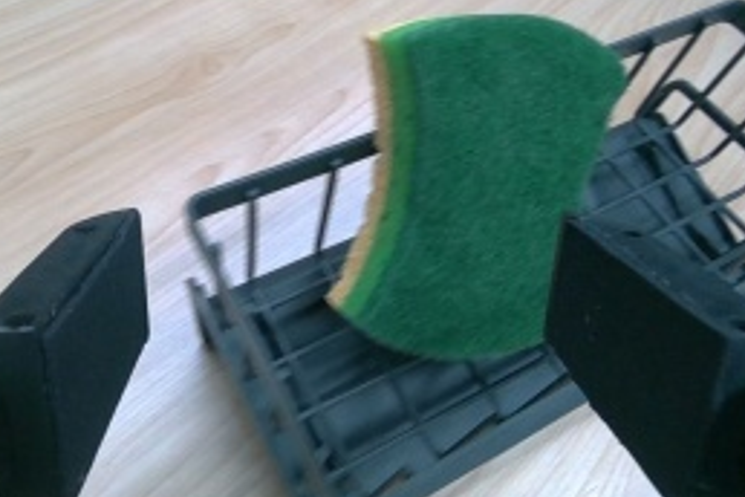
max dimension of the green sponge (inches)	3.8
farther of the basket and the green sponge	basket
